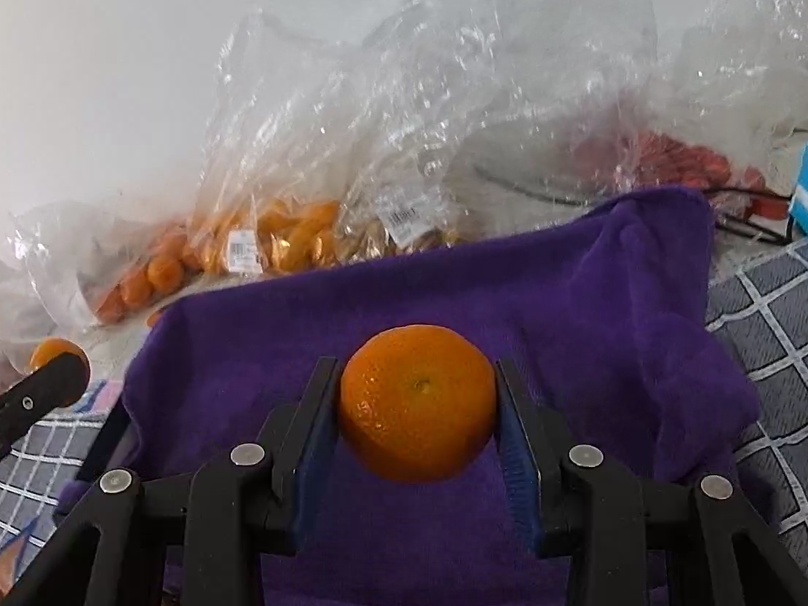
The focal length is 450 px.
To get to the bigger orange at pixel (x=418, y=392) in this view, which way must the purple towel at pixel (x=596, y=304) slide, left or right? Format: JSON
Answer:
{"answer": "left"}
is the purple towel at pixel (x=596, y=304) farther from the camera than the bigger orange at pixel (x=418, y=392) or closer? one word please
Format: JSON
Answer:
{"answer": "farther"}
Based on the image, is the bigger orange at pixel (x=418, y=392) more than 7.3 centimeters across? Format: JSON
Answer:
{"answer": false}
